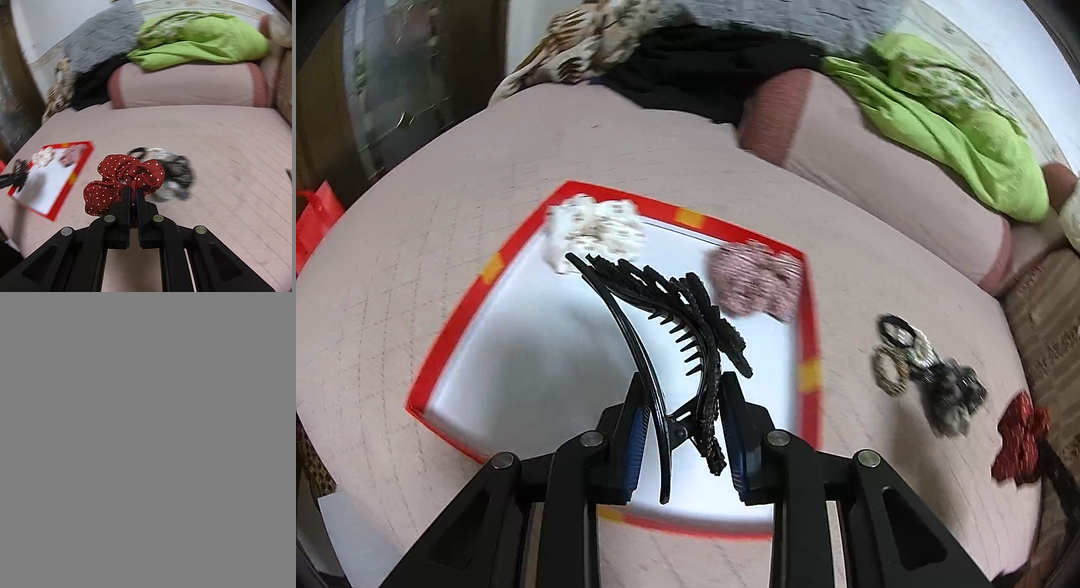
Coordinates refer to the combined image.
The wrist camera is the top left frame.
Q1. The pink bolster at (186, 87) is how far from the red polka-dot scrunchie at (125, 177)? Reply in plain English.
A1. A string stretched from the red polka-dot scrunchie at (125, 177) to the pink bolster at (186, 87) would measure 0.52 m.

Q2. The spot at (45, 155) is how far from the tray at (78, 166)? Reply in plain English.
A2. A string stretched from the tray at (78, 166) to the spot at (45, 155) would measure 0.18 m.

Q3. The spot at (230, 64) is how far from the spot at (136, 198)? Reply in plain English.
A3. A string stretched from the spot at (136, 198) to the spot at (230, 64) would measure 0.65 m.

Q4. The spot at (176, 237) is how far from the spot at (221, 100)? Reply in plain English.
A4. A string stretched from the spot at (221, 100) to the spot at (176, 237) would measure 0.60 m.

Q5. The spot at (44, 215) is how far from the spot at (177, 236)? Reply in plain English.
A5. A string stretched from the spot at (177, 236) to the spot at (44, 215) would measure 0.33 m.

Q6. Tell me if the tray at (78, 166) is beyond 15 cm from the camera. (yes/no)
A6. Yes

